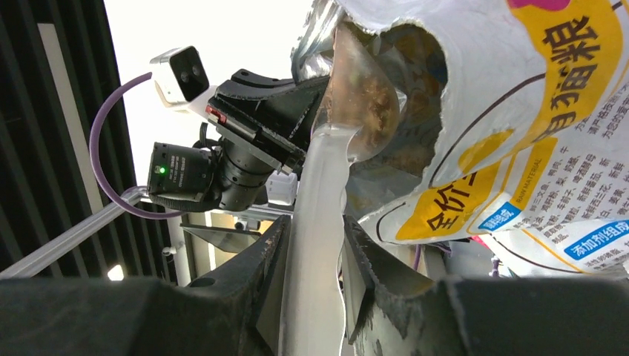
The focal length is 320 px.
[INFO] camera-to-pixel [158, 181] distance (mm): 311
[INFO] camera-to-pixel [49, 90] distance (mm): 1567
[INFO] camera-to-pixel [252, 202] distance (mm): 371
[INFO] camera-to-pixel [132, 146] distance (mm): 902
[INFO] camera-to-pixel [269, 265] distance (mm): 92
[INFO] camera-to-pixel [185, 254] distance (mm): 2757
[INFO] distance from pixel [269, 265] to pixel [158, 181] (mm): 262
